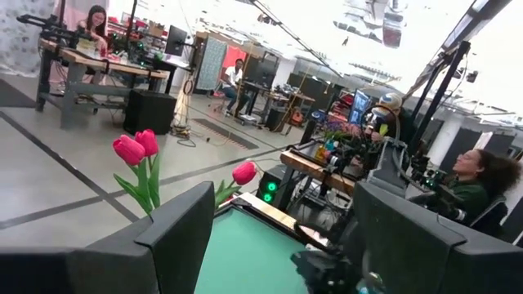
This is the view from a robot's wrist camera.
- Estimate the left/right move needed to align the gripper with the green leaf near column 155, row 167. [cm]
- 20.2 centimeters left.
- Tool tip moves 57 centimeters along its heading. Still short of the green leaf near column 155, row 167 afterwards? Yes or no?
- No.
